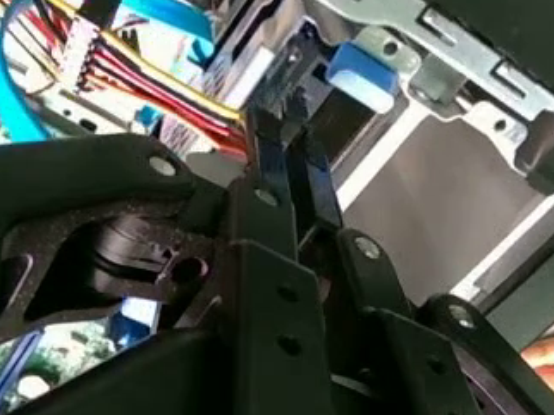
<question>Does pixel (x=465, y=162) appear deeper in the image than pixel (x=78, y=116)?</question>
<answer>No</answer>
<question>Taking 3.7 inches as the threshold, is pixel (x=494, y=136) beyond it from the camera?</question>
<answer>Yes</answer>
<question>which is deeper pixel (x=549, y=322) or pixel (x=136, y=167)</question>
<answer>It's pixel (x=549, y=322).</answer>
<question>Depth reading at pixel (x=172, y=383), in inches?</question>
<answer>About 3 inches from the camera.</answer>
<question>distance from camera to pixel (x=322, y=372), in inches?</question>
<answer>Pixel (x=322, y=372) sits about 3 inches away.</answer>
